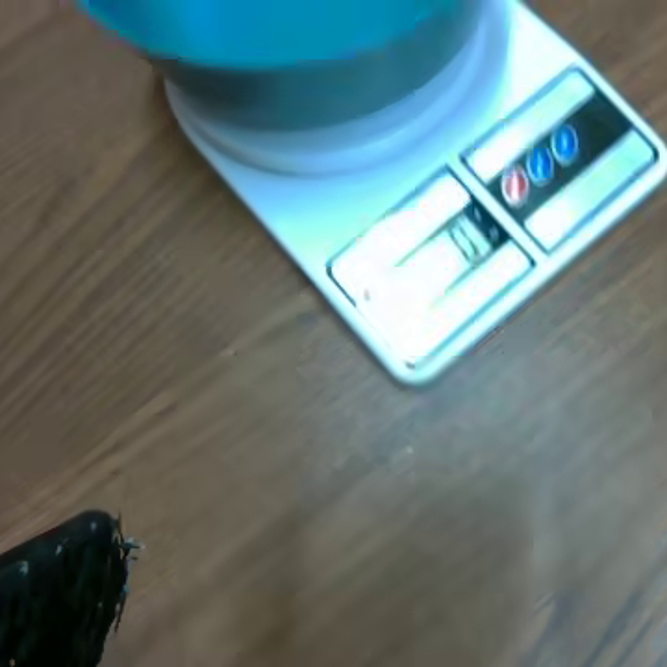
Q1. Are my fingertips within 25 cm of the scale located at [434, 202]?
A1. Yes.

